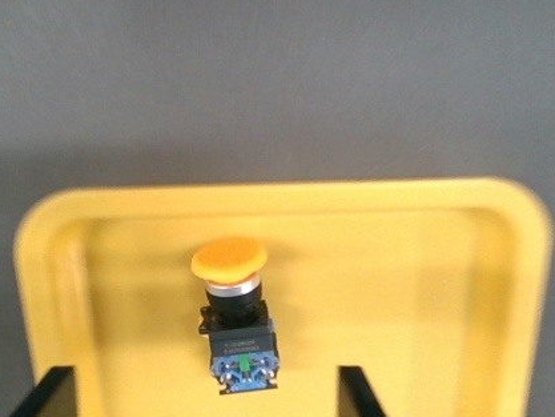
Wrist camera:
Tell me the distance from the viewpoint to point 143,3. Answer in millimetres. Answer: 253 millimetres from the camera.
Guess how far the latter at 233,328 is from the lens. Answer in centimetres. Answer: Around 26.9 centimetres.
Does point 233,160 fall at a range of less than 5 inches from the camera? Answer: Nope.
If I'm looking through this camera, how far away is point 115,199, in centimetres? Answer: 25.1 centimetres or so.
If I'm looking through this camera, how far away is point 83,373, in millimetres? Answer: About 289 millimetres from the camera.
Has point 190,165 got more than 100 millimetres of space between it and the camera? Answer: Yep.
